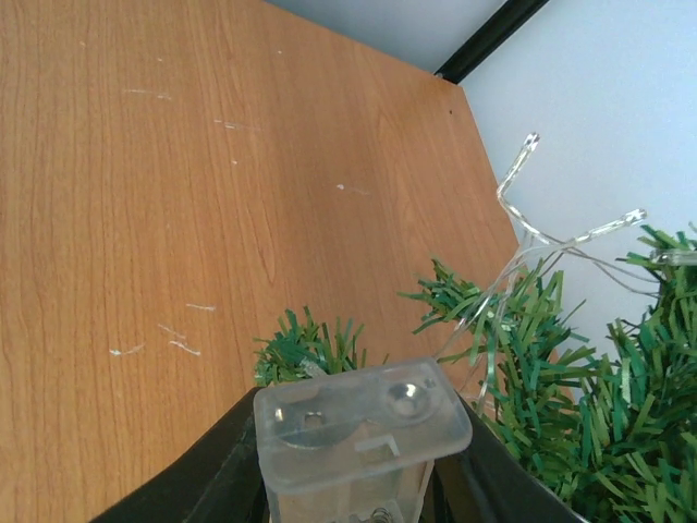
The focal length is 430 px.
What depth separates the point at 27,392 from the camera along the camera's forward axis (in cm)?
22.1

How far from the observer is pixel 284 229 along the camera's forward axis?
0.358 m

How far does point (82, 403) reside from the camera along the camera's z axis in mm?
233

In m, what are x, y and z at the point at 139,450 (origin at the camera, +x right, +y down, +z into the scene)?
(-0.118, 0.109, 0.240)

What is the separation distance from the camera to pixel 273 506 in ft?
0.227

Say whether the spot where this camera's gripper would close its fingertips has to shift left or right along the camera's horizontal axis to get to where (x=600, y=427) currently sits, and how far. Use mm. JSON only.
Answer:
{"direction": "right", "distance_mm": 79}

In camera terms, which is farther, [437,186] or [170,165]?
[437,186]

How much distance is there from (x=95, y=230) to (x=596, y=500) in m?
0.293

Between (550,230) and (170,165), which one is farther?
(550,230)

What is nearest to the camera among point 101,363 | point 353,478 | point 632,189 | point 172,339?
point 353,478

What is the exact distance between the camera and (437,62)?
0.695m

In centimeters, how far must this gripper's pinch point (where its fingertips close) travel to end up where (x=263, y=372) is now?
7.0

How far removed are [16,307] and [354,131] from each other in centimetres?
34.0

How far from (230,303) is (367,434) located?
25.3 centimetres

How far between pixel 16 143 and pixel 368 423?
0.303 m

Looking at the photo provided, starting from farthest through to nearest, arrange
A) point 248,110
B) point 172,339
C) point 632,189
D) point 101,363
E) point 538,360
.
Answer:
1. point 632,189
2. point 248,110
3. point 172,339
4. point 101,363
5. point 538,360

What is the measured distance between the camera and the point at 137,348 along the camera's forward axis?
0.260 m

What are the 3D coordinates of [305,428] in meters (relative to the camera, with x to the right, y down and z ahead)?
(-0.007, 0.027, 0.069)

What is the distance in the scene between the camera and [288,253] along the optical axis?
1.150 feet

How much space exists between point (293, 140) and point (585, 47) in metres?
0.410

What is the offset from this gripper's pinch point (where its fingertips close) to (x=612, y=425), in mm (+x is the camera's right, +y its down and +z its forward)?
(83, 20, 39)

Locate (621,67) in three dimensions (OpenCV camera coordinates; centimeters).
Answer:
(32.6, -23.0, 50.3)

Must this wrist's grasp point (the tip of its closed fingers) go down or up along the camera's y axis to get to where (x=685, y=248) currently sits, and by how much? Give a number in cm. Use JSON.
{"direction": "up", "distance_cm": 3.6}

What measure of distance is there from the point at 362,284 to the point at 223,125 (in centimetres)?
18.2

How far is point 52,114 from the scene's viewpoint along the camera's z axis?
0.282m

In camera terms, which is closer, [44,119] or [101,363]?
[101,363]

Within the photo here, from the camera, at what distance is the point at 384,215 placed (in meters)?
0.439
